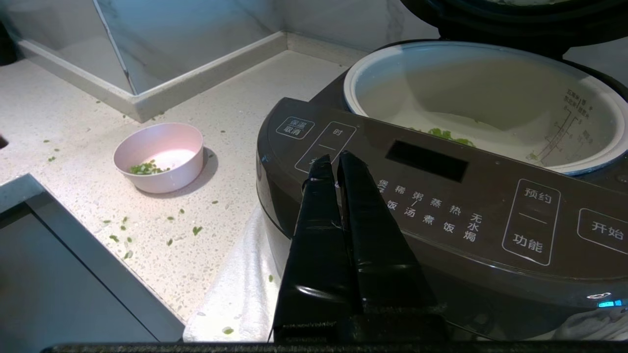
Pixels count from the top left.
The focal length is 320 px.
Q1. Is the pale whitish round inner pot located at (490, 102) at a shallower depth than the dark brown-grey rounded rice cooker located at (441, 205)?
1: Yes
2: No
A1. 2

Q2. Estimate the camera's range to point (474, 250).
1: 13.5cm
2: 28.8cm
3: 19.8cm
A2. 1

Q3. In this picture, how far from the camera is point (111, 81)?
1: 116.9cm
2: 57.0cm
A3. 2

Q4. I want to know how far the dark brown-grey rounded rice cooker located at (441, 205) is from point (111, 81).
1: 63.4cm
2: 129.1cm
A4. 1

Q5. Determine whether point (435, 97) is positioned farther from the camera than point (612, 146).
1: Yes
2: No
A5. 1

Q6. Point (202, 253) or point (238, 181): which one is farther away from the camera?
1: point (238, 181)
2: point (202, 253)
A6. 1

Q7. At what distance from the camera does point (216, 131) appear?
1: 25.6cm
2: 53.7cm
A7. 2

Q8. What's the spatial distance between point (612, 146) and the pale whitish round inner pot located at (490, 102)?
1: 36.9cm
2: 17.9cm
3: 25.7cm
A8. 2

